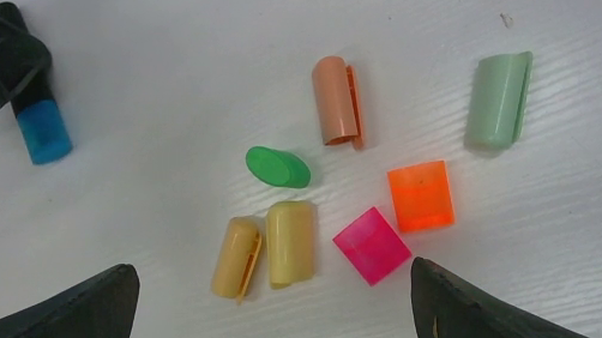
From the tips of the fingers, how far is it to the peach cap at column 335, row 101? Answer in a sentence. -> Measured from the fingertips, the peach cap at column 335, row 101 is 10.6 centimeters away.
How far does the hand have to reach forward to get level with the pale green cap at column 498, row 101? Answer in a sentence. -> In the gripper's forward direction, the gap from the tips to the pale green cap at column 498, row 101 measures 8.5 centimeters.
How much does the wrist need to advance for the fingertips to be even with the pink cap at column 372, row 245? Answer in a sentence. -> Projected onto the approach axis, the distance from the fingertips to the pink cap at column 372, row 245 comes to 5.3 centimeters.
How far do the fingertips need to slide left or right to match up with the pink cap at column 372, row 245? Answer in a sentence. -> Compared with the fingertips, the pink cap at column 372, row 245 sits off to the side by 4.5 centimeters right.
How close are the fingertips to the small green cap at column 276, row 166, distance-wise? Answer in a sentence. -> The distance from the fingertips to the small green cap at column 276, row 166 is 8.3 centimeters.
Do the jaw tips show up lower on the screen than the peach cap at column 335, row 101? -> Yes.
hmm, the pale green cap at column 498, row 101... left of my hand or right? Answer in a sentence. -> In this image, the pale green cap at column 498, row 101 sits on the gripper's right.
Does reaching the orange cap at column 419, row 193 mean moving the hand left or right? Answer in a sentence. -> Aligning the TCP with the orange cap at column 419, row 193 requires a shift to the right.
